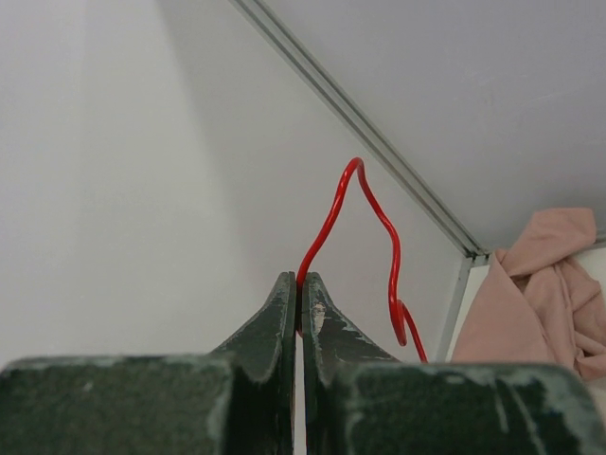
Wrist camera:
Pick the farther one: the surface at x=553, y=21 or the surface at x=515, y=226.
The surface at x=515, y=226

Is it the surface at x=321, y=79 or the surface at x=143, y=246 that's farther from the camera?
The surface at x=321, y=79

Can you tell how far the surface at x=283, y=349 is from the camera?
Approximately 8.3 centimeters

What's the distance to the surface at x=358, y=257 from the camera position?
Approximately 69.2 centimeters

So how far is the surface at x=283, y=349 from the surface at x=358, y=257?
Approximately 61.7 centimeters

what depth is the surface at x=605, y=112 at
Approximately 55.2 centimeters

